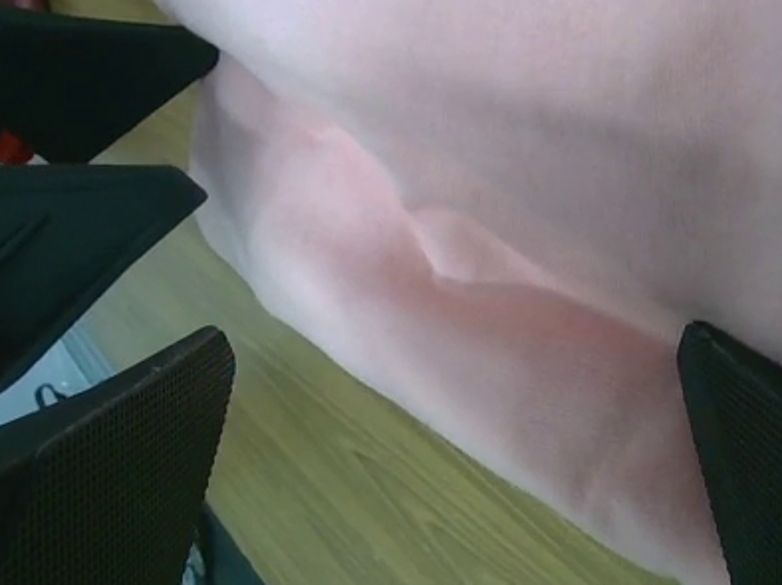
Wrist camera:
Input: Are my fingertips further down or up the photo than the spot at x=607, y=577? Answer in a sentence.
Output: In the photo, the fingertips appear further up.
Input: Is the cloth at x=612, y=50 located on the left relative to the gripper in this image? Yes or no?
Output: no
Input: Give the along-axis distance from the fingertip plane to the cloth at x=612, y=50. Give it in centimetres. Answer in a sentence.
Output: The along-axis distance from the fingertips to the cloth at x=612, y=50 works out to 2.3 cm.
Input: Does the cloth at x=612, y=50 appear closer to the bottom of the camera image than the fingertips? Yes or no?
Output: No.
